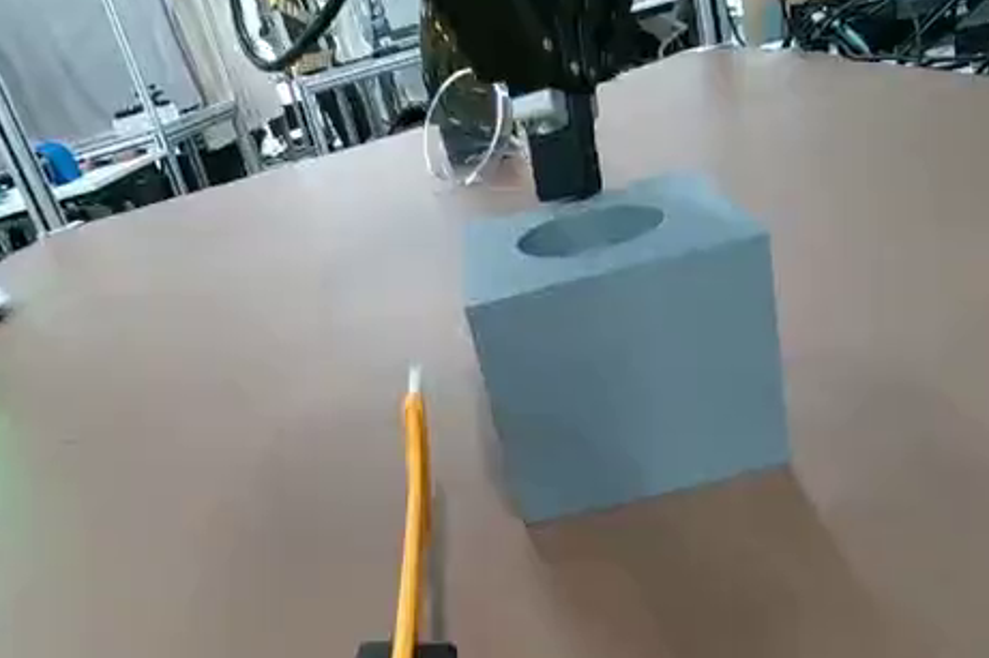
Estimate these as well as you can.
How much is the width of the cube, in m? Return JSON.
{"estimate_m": 0.088}
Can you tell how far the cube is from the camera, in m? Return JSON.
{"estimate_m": 0.240}
